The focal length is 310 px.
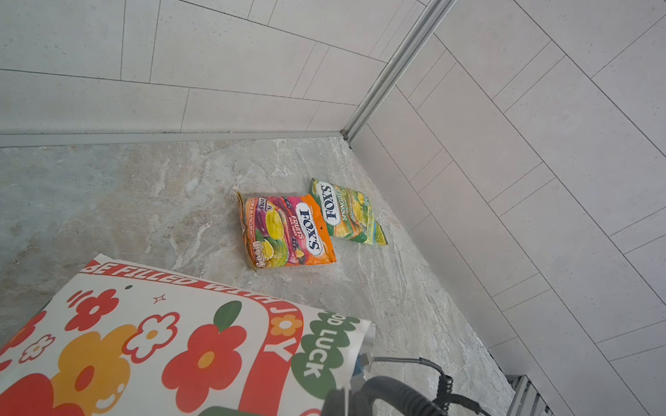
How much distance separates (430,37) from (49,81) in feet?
2.31

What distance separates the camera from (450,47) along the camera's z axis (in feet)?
2.32

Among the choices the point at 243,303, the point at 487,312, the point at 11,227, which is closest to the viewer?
the point at 243,303

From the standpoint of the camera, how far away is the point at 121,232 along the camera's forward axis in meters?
0.41

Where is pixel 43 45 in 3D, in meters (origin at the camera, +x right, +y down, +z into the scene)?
(-0.333, -0.174, 0.376)

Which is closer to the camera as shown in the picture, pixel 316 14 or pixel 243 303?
pixel 243 303

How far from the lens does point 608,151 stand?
0.54 metres

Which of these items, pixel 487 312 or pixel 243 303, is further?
pixel 487 312

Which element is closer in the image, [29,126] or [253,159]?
[29,126]

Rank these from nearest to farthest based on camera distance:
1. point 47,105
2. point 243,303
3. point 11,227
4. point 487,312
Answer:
point 243,303 → point 11,227 → point 47,105 → point 487,312

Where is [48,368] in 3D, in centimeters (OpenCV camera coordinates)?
(-19.9, 10.5, 21.4)

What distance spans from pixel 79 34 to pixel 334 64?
0.43 m

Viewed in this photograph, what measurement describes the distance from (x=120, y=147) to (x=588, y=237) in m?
0.83

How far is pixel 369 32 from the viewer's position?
66.2cm

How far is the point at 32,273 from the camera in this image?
33.3 centimetres

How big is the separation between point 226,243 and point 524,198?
1.971 ft

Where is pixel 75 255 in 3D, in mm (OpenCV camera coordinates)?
(-299, 53, 363)

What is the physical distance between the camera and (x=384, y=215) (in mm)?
754

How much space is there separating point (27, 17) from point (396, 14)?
0.59 meters

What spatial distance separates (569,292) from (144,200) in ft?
2.61

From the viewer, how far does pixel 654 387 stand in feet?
1.75

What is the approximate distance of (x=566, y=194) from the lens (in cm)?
59.2

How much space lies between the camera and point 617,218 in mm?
546
